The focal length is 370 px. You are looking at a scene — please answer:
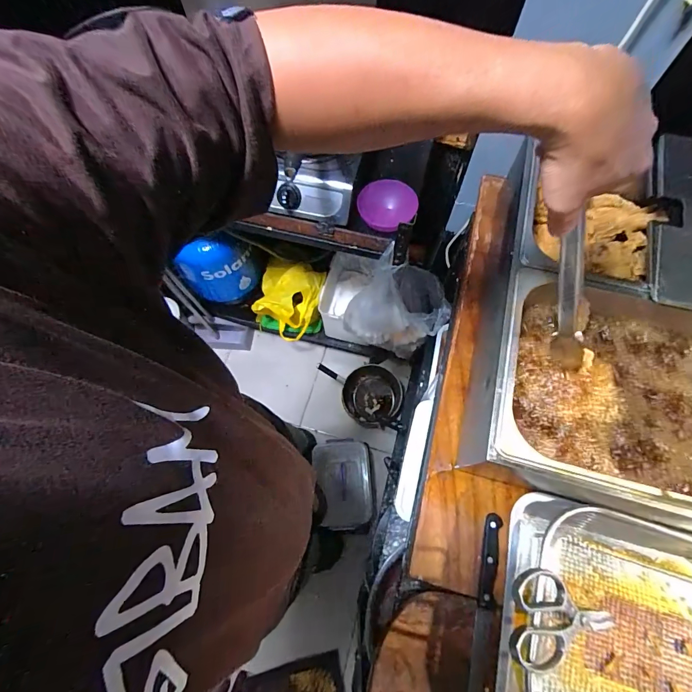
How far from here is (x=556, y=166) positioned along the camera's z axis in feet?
0.895

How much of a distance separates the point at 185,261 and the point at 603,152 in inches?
47.90

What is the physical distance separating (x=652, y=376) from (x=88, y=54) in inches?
26.71

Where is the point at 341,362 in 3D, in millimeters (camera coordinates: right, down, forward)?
(-19, 72, 1594)

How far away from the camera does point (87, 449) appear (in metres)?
0.207

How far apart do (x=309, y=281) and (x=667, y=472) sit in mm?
1085

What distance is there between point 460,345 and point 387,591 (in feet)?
1.939

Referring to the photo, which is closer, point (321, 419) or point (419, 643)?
point (419, 643)

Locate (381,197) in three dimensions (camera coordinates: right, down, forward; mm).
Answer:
(88, -362, 905)

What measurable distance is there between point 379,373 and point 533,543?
1027 millimetres

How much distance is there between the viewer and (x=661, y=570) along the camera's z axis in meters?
0.511

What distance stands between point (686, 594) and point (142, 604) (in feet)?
2.187

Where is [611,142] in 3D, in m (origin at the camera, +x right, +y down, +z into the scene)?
(0.182, -0.139, 0.253)

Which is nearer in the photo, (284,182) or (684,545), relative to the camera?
(684,545)

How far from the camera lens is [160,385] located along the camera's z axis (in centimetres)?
27.1

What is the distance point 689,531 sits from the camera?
47.2 cm

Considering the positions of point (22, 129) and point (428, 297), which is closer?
point (22, 129)

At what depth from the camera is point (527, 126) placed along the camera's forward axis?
25.1cm

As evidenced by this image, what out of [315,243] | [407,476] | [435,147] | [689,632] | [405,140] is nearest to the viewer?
[405,140]

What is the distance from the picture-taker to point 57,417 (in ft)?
0.646

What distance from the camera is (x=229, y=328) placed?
1.600 m

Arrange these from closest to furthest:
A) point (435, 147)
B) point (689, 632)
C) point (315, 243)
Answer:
point (689, 632) → point (315, 243) → point (435, 147)

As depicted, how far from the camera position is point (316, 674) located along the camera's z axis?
1.233 metres
